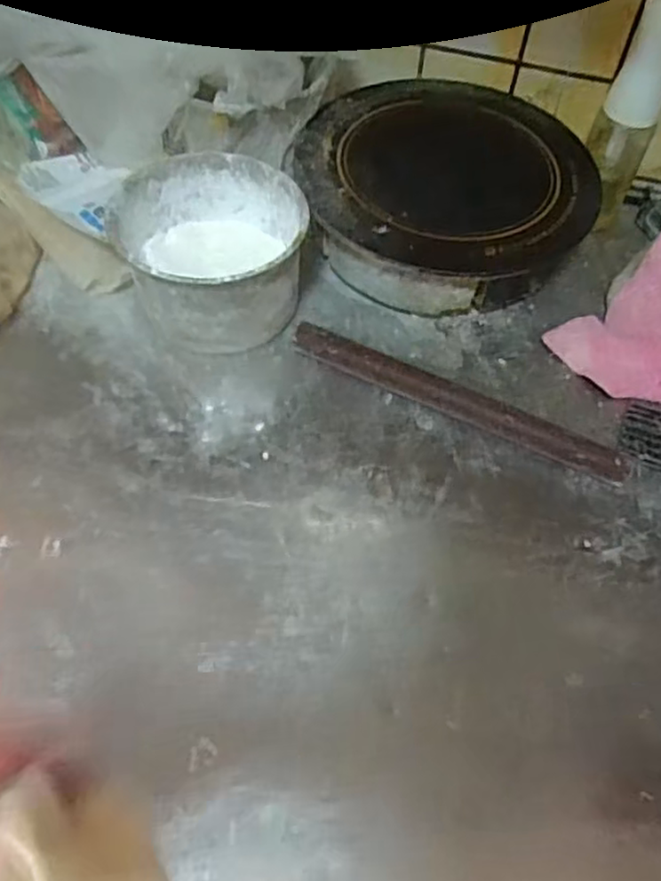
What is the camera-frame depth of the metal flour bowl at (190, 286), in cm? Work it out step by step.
Opposite edges: (105, 225), (310, 225)
True size across the line of sight ≈ 17.5 cm
Size in pixels = 310 − 105 = 205 px
Focal length ≈ 680 px
Distance from the camera = focal length × true size ÷ size in pixels = 680 × 17.5 ÷ 205 = 58.0 cm
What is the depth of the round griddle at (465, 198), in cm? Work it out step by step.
Opposite edges: (293, 177), (601, 177)
True size across the line of sight ≈ 29.8 cm
Size in pixels = 601 − 293 = 308 px
Distance from the camera = focal length × true size ÷ size in pixels = 680 × 29.8 ÷ 308 = 65.8 cm
